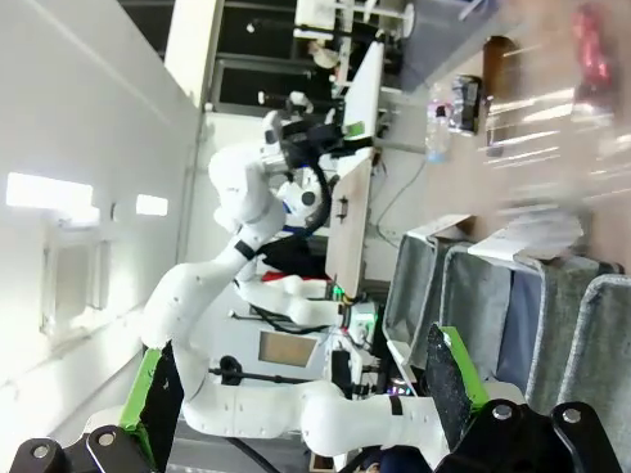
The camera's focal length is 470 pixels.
Let me know whether the point at (124, 17) is farther from the camera than 4.1 metres. (yes/no)

no

How far is the point at (125, 256) to the point at (124, 17)? Tell me briefly.

It comes to 1.82 metres.

nearer the camera? the point at (115, 379) or the point at (366, 337)
Tell me briefly.

Looks like the point at (366, 337).

